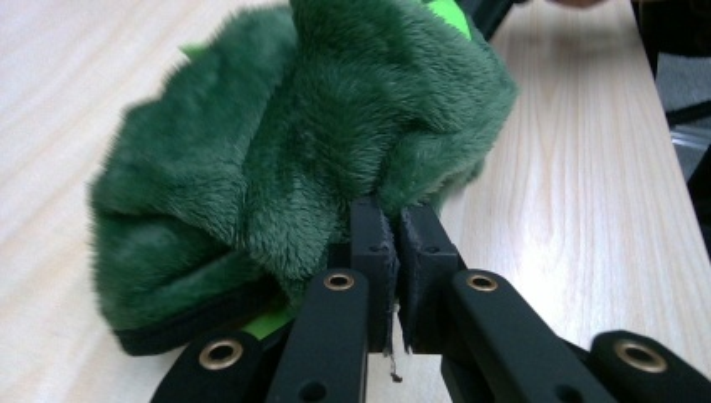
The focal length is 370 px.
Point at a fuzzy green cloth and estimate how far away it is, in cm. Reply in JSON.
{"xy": [339, 103], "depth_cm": 9.7}
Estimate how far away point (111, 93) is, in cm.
21.0
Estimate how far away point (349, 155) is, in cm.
9.9
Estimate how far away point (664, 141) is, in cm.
20.0
